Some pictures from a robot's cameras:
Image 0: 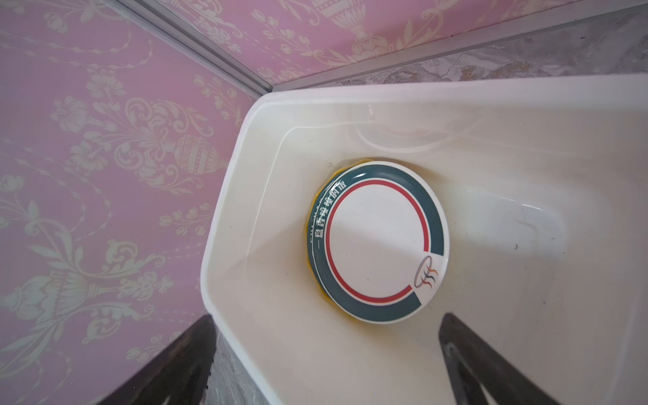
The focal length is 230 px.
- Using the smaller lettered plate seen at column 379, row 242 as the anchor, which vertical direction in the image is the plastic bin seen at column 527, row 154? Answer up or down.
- up
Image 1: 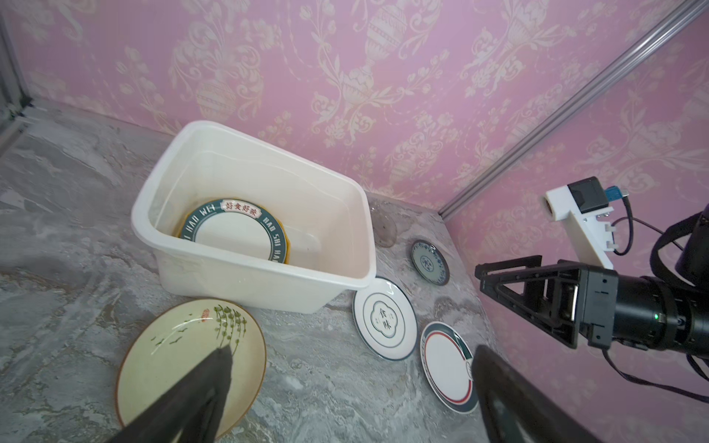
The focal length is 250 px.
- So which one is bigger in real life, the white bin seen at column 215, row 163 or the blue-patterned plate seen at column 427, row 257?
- the white bin
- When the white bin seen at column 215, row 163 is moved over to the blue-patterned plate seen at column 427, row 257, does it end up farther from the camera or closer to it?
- farther
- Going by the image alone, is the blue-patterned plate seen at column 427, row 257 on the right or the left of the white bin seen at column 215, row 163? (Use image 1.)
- right
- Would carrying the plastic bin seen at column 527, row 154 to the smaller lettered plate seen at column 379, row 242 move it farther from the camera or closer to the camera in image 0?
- farther
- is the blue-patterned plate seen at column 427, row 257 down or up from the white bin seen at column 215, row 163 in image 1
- down
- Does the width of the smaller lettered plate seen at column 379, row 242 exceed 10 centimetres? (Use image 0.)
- yes
